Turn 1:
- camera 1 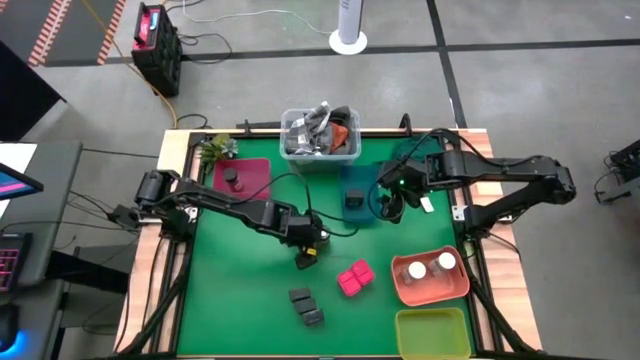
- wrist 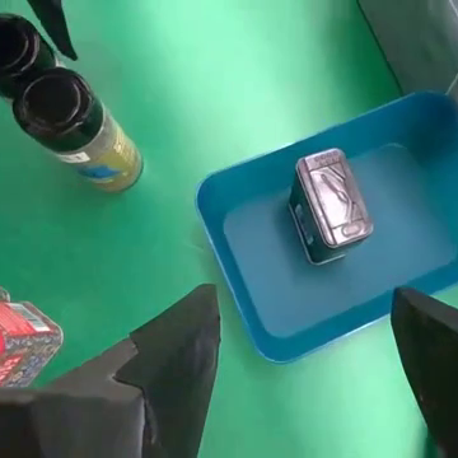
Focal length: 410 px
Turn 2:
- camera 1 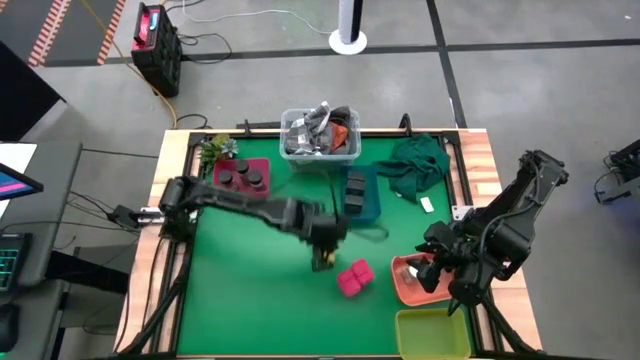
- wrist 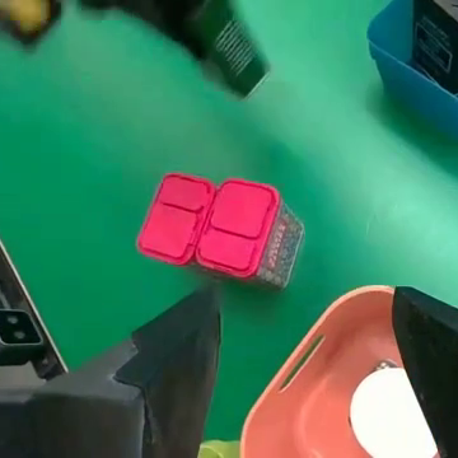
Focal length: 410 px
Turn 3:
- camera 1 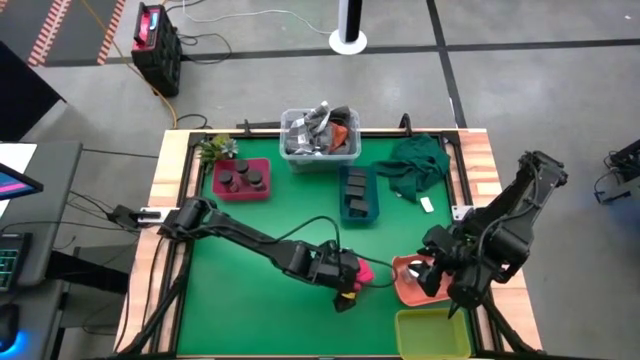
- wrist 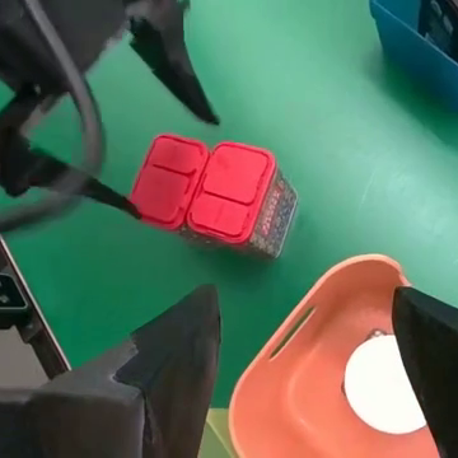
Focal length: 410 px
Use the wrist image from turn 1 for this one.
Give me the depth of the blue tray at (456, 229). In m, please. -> The blue tray at (456, 229) sits about 0.319 m away.
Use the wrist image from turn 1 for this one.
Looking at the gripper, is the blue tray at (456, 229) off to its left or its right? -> Right, judging by the image.
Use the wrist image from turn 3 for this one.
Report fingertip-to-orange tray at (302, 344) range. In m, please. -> 0.195 m in a straight line.
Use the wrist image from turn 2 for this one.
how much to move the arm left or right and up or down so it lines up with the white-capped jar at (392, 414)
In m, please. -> Shift 0.048 m right and 0.095 m down.
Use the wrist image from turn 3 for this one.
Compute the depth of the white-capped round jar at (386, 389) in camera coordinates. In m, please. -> 0.192 m.
